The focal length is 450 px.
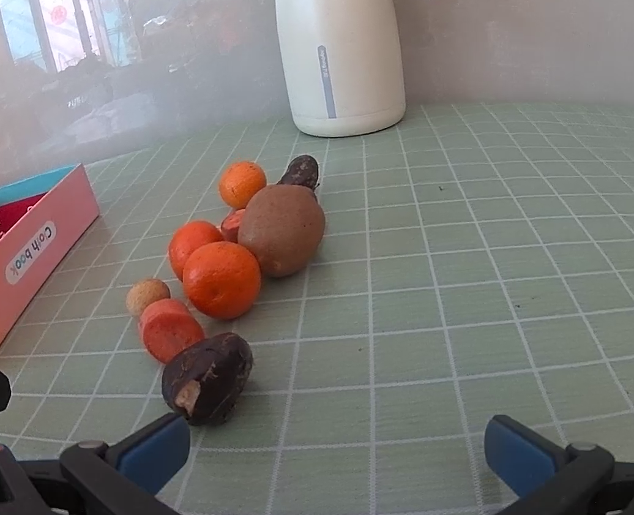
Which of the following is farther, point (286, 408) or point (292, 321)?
point (292, 321)

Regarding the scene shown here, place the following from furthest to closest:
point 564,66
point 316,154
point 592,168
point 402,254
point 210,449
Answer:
point 564,66, point 316,154, point 592,168, point 402,254, point 210,449

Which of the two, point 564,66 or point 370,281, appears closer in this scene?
point 370,281

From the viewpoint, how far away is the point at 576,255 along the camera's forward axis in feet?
0.807

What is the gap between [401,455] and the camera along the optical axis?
160 millimetres

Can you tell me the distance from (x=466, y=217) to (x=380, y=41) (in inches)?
9.29

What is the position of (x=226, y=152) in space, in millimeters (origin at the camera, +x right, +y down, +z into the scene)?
(-104, -122, 509)

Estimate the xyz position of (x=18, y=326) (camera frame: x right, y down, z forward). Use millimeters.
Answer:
(-229, 45, 290)

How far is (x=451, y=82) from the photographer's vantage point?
0.544 metres

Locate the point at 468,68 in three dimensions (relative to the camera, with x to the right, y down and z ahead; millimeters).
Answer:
(191, -249, 532)

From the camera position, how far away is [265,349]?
225mm

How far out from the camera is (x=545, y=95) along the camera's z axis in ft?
1.745

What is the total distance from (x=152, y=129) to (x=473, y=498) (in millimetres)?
635

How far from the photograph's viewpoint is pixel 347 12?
0.407 m

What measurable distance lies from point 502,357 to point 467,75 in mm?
459

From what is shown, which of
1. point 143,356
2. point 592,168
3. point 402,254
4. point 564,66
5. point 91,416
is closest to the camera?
point 91,416

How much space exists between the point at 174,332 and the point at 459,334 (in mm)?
142

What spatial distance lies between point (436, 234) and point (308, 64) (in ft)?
0.831

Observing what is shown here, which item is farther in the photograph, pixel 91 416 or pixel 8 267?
pixel 8 267

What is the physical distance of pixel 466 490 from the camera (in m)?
0.141

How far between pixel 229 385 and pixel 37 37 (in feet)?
2.225

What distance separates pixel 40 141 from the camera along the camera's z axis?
64.3 centimetres

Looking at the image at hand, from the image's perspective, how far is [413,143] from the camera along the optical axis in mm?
428
